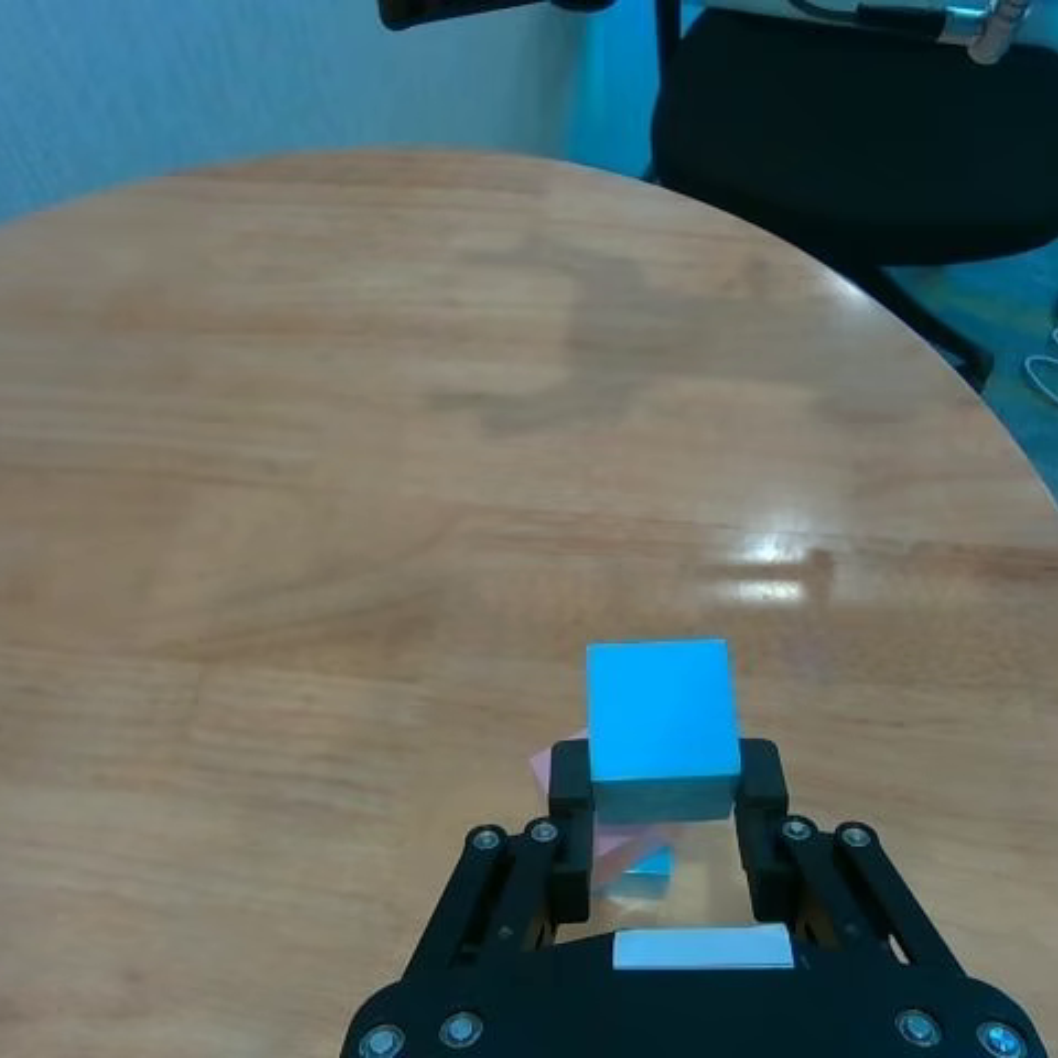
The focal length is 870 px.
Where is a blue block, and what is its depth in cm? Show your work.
Position in the image: (662, 726)
Edge pixels: (659, 641), (667, 820)
Span in the image = √((667 - 659)² + (820 - 641)²) = 179 px
Real span ≈ 3.6 cm
Depth = focal length · real span / span in the image = 870 · 3.6 / 179 = 17.5 cm
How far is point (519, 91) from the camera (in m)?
1.05
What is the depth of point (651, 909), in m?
0.25
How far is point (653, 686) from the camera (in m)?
0.17
